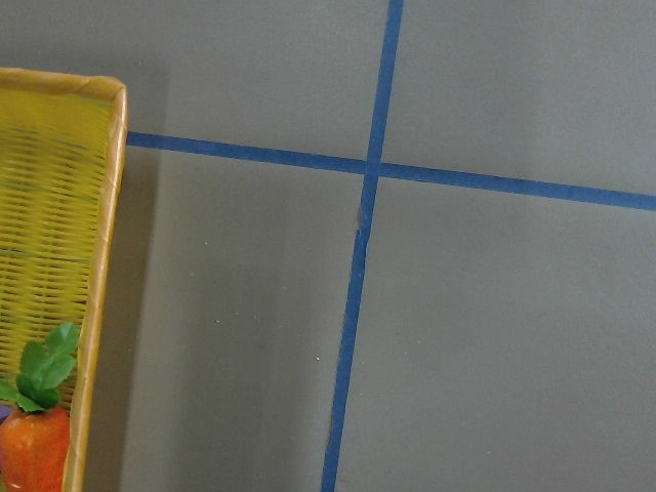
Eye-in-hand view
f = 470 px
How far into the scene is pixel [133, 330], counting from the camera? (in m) 0.349
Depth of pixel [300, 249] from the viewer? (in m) 0.342
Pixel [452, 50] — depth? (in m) 0.334
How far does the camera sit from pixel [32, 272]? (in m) 0.345
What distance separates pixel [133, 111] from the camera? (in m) 0.349
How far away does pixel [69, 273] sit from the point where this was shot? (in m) 0.346
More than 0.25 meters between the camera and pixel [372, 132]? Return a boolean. true
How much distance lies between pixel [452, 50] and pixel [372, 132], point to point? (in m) 0.080
